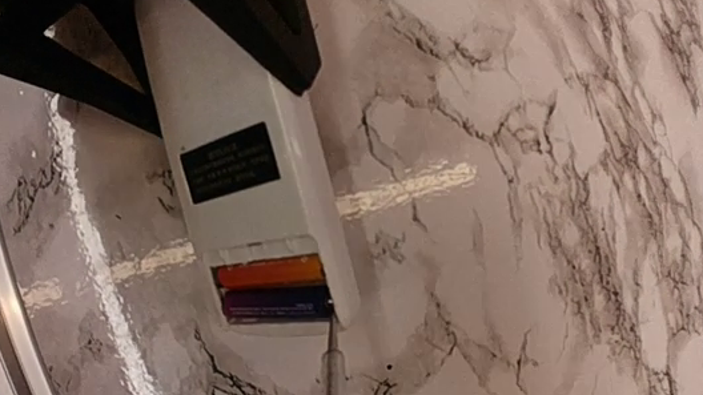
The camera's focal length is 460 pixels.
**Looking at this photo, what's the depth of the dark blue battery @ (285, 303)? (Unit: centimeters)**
14.5 cm.

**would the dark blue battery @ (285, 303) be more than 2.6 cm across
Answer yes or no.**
No.

